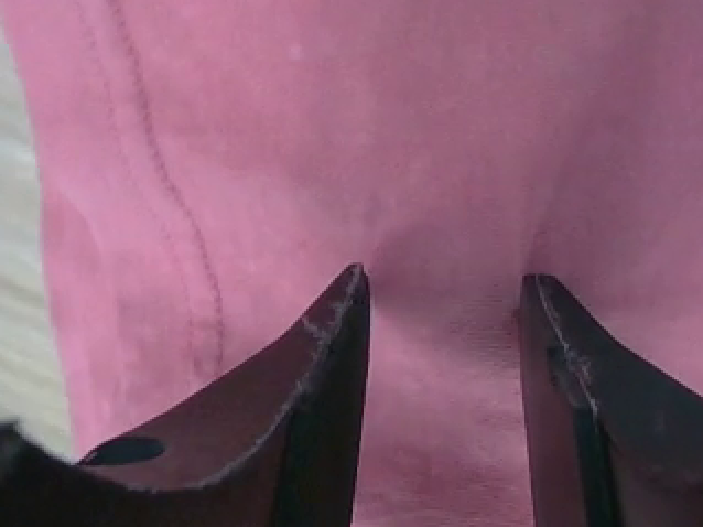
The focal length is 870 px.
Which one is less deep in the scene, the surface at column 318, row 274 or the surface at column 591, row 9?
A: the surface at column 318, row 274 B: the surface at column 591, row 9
B: the surface at column 591, row 9
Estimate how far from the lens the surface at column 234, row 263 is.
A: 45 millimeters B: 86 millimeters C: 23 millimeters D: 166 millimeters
D: 166 millimeters
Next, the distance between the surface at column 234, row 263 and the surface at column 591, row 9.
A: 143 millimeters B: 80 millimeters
B: 80 millimeters
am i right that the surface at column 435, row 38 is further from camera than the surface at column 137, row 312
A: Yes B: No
B: No
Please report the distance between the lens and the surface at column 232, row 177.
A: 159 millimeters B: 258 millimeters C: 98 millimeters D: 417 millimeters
A: 159 millimeters
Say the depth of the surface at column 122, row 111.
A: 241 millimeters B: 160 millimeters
B: 160 millimeters
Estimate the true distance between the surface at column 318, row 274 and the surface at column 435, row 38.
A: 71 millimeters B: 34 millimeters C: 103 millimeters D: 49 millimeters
D: 49 millimeters
